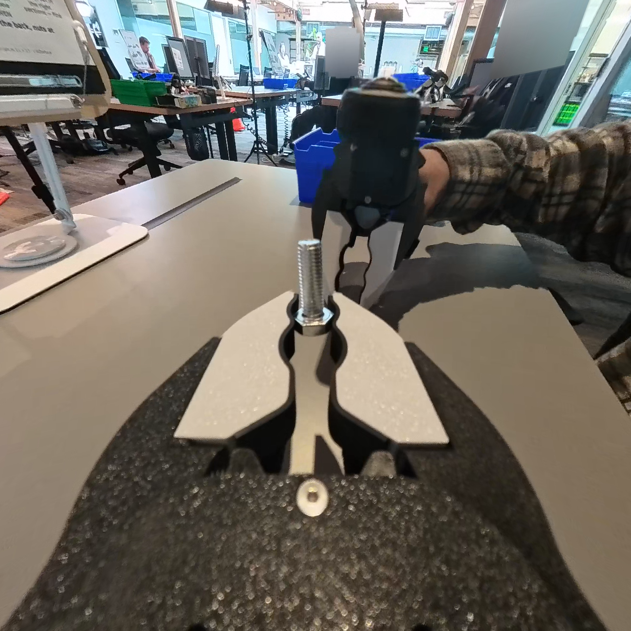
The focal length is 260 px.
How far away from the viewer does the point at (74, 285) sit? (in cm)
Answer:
Approx. 30.4 cm
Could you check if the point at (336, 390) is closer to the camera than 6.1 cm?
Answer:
No
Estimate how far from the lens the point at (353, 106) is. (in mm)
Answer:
Approx. 141 mm
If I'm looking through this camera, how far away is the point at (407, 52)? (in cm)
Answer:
Approx. 486.7 cm
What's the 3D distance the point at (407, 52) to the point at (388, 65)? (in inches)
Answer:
Approx. 54.6 in
